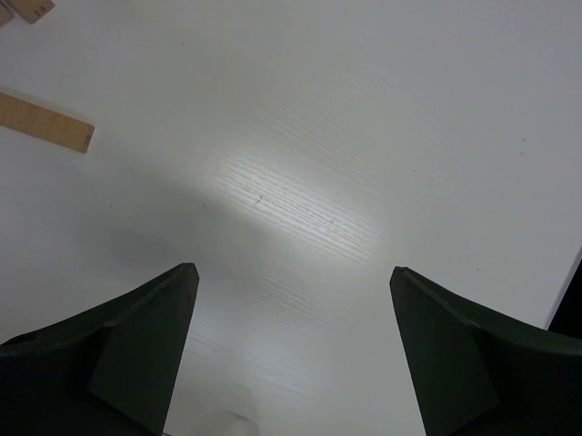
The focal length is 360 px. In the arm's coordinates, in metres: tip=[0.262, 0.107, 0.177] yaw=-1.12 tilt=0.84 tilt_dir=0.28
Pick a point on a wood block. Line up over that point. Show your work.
Wood block: pixel (21, 115)
Going straight down, the gripper lands at: (255, 239)
Error right in the picture ~ -0.187 m
Error up in the picture ~ 0.105 m
Picture right, in the arm's axes = (cos(yaw), sin(yaw)) = (cos(-1.12), sin(-1.12)) = (0.436, -0.900)
Picture up, in the arm's axes = (-sin(yaw), cos(yaw)) = (0.900, 0.436)
Move = error right * picture right + error up * picture up = -0.187 * (0.436, -0.900) + 0.105 * (0.900, 0.436) = (0.013, 0.214) m
New position = tip + move = (0.262, 0.107) + (0.013, 0.214) = (0.275, 0.321) m
Length of the move = sqrt(0.013**2 + 0.214**2) = 0.214 m
Lined up already (within 0.02 m)? 0.214 >= 0.02, so no
